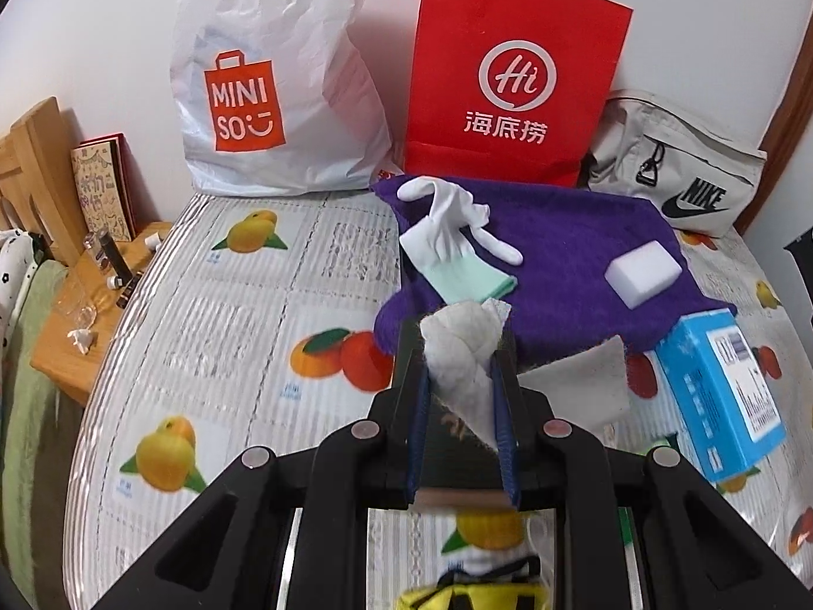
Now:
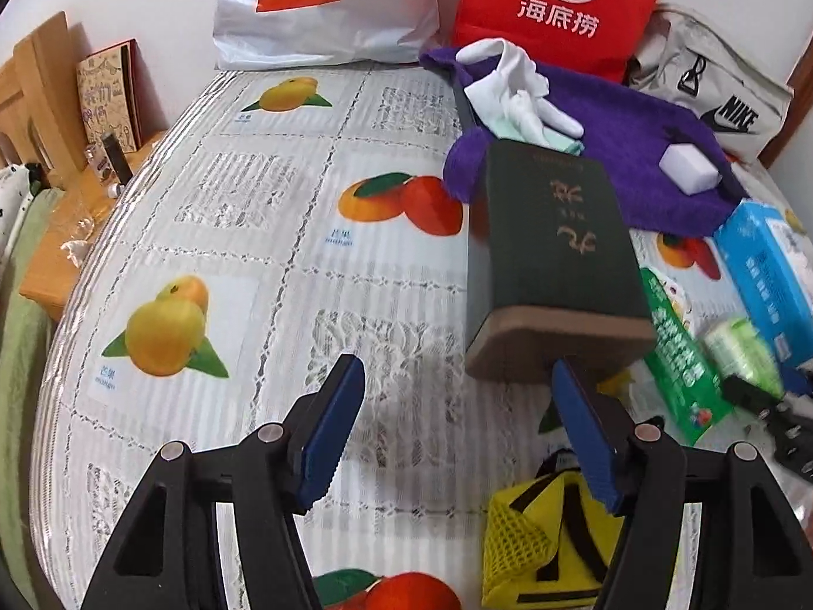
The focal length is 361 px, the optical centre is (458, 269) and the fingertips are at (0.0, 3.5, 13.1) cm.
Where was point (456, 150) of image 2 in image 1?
[383, 315]
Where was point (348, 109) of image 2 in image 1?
[302, 252]
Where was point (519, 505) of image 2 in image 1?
[416, 606]
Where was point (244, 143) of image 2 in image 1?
[214, 288]
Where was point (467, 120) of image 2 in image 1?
[401, 271]
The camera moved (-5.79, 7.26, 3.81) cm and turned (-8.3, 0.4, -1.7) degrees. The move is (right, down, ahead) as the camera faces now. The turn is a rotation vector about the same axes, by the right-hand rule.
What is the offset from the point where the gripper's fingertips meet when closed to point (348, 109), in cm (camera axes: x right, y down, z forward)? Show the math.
Match in image 1: (302, 252)
Lens distortion: too large to triangulate
Estimated depth ~ 28.7 cm
Right of the camera ~ -9.7 cm
Down from the camera ~ -14.2 cm
Offset = (right, down, depth) - fingertips = (-9.7, -14.2, 28.7) - (0.0, 3.5, 13.1) = (-9.7, -17.7, 15.6) cm
Between the fingers? no
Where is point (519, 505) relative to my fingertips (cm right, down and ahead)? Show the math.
Match in image 1: (416, 606)
Lens distortion: too large to triangulate
Estimated depth ~ 13.1 cm
Right of the camera ~ 2.6 cm
Down from the camera ~ 10.3 cm
Offset = (right, down, depth) - fingertips = (2.6, 10.3, 13.1) - (0.0, 3.5, 13.1) = (2.6, 6.8, 0.0) cm
Between the fingers? no
